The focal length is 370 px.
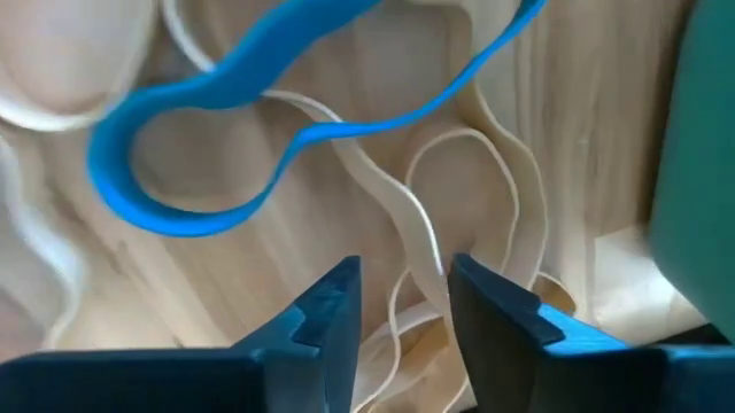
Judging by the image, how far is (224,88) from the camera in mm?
99

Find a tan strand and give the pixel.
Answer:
(427, 258)

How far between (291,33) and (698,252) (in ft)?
0.52

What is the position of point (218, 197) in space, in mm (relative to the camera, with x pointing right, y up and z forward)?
(-52, 3, 125)

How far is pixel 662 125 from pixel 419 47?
0.10 meters

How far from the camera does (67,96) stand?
0.333ft

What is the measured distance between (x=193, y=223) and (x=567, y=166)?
5.28 inches

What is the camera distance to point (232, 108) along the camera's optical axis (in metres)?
0.11

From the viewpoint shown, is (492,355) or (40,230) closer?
(492,355)

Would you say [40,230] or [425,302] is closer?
[40,230]

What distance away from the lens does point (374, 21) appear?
0.11m

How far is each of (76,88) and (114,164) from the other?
2.2cm

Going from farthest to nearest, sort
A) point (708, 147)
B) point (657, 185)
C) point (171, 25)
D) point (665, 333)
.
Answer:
point (665, 333) → point (657, 185) → point (708, 147) → point (171, 25)

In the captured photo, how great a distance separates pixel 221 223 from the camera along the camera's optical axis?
110mm

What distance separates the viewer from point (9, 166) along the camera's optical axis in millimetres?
103

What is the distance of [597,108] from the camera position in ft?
0.44

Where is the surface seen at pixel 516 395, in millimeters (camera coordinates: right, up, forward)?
(25, -34, 66)

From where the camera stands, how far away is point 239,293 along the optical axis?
143mm
